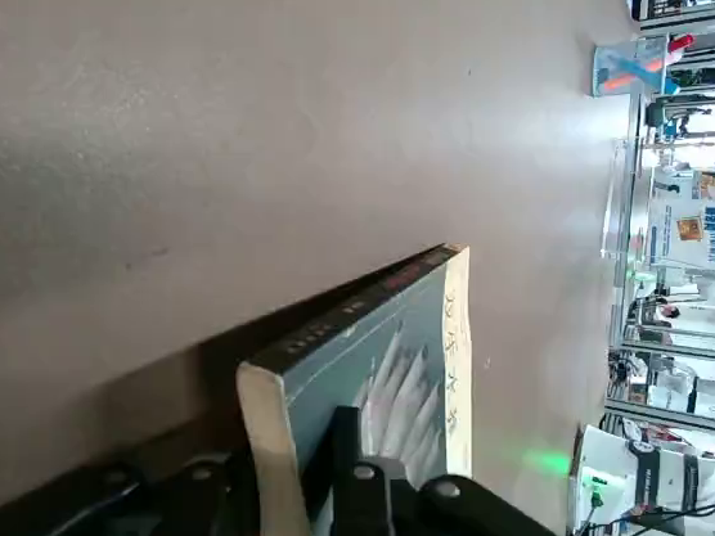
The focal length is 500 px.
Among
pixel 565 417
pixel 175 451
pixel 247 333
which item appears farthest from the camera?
pixel 565 417

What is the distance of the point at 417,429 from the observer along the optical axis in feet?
0.725

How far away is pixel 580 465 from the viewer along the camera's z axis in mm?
1041

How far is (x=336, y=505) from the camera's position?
9.7 centimetres

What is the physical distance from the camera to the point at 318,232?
18.5cm

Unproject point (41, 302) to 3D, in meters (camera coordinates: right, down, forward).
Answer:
(-0.066, 0.007, 0.101)

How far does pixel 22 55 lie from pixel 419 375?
18.0 centimetres

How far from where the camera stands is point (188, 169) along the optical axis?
131 mm

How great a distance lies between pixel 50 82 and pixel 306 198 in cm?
9.1

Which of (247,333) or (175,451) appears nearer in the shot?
(175,451)

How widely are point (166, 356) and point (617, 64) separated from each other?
896 mm

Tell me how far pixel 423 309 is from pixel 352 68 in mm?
104

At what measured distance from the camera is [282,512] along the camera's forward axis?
0.378 feet

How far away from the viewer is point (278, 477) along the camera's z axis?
0.107 metres

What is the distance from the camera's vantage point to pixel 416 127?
25.2 centimetres

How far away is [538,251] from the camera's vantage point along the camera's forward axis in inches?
21.26

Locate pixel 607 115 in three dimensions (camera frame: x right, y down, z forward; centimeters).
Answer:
(51.4, -31.5, 104.2)

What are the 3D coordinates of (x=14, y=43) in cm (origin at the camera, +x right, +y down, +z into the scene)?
(-6.6, -4.3, 9.3)

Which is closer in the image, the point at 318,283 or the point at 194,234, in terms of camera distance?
the point at 194,234

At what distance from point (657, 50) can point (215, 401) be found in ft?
2.887

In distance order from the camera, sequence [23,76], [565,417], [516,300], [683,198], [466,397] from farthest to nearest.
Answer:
[683,198]
[565,417]
[516,300]
[466,397]
[23,76]

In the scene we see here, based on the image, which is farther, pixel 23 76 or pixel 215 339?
pixel 215 339

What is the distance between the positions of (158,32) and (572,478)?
3.764 feet
